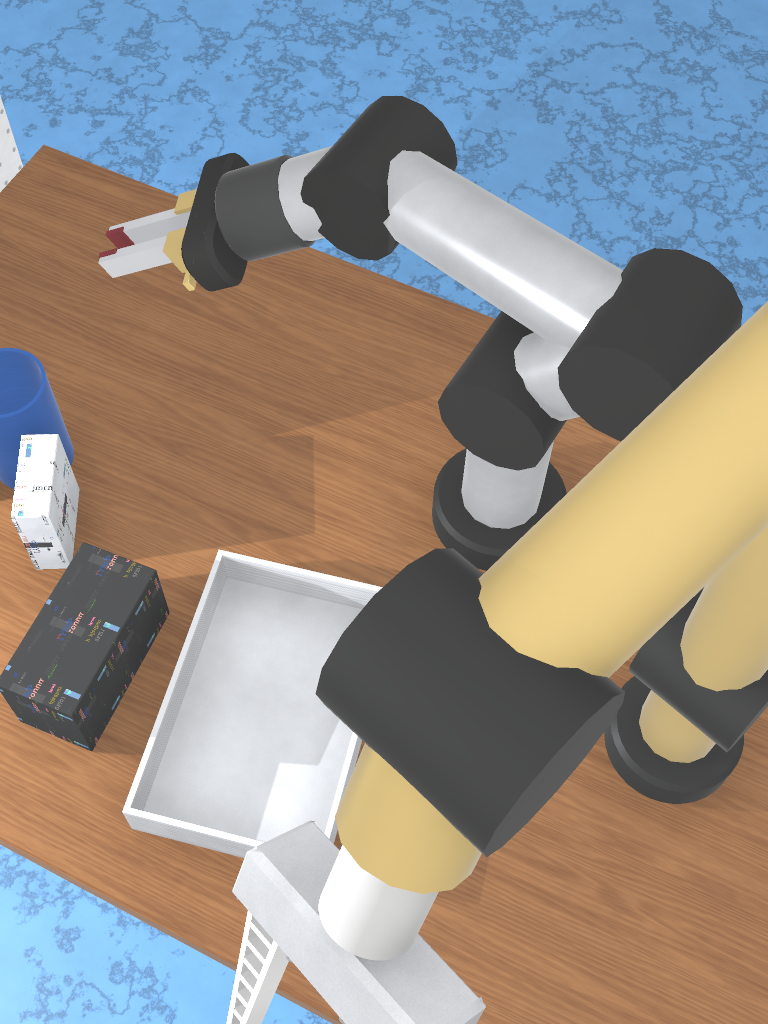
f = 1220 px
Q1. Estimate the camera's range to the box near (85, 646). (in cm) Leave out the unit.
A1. 87

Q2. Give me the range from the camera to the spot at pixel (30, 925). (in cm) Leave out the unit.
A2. 148

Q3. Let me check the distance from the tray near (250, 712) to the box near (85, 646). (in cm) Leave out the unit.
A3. 14

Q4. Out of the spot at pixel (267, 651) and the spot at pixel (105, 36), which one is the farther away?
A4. spot at pixel (105, 36)

